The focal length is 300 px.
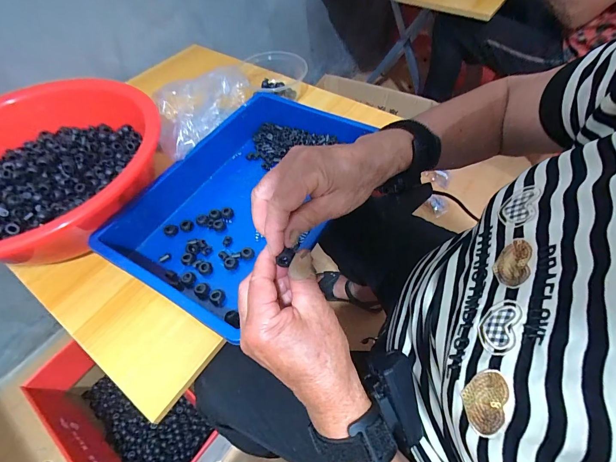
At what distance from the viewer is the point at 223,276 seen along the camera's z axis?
1.335 feet

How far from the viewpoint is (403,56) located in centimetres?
141.7

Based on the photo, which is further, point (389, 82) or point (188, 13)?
point (389, 82)

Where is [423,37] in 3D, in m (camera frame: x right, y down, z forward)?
(0.488, -0.817, 1.276)

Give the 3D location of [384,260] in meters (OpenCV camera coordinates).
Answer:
(0.135, 0.052, 0.534)

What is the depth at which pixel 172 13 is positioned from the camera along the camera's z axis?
2.599 feet

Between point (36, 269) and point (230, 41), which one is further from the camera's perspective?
point (230, 41)

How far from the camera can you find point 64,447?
0.574 meters

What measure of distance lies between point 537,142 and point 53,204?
609 mm

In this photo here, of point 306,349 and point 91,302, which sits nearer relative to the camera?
point 306,349

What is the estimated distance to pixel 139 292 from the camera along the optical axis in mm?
402

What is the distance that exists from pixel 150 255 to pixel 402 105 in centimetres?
105.0

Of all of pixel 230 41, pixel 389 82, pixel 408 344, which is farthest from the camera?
pixel 389 82

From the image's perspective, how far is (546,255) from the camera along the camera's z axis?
0.620 ft

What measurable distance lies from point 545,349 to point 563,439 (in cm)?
4.1

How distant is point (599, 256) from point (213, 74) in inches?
18.82

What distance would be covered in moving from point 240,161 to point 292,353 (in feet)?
1.294

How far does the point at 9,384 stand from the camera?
83.1 cm

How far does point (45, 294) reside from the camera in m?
0.406

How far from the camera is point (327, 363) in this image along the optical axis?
0.704 ft

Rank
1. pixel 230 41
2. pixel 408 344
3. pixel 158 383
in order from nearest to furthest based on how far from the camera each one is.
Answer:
pixel 408 344, pixel 158 383, pixel 230 41

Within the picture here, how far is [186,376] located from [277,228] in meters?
0.222

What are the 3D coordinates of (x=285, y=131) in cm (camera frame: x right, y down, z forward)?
(-3.9, -17.8, 54.2)
